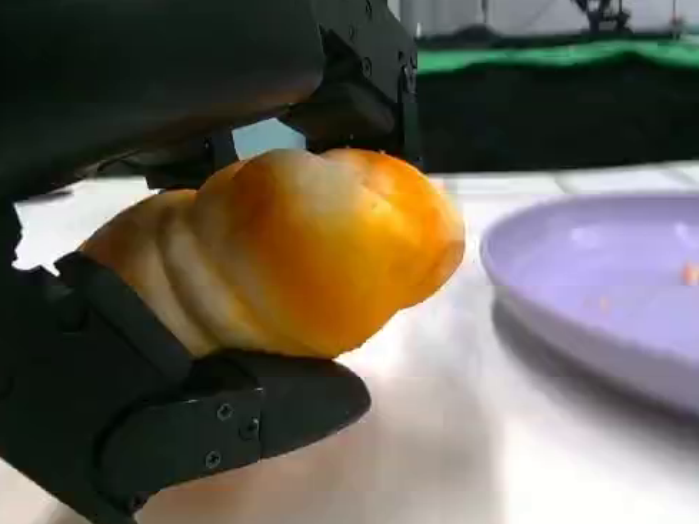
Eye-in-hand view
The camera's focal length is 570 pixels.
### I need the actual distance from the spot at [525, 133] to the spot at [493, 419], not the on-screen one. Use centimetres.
65.5 centimetres.

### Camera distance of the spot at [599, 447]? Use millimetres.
150 millimetres.

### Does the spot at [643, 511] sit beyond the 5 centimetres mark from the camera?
Yep.

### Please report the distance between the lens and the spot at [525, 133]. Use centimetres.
75.2 centimetres.

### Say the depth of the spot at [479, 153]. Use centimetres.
76.1 centimetres.

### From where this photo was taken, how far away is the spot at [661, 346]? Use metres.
0.195 metres.

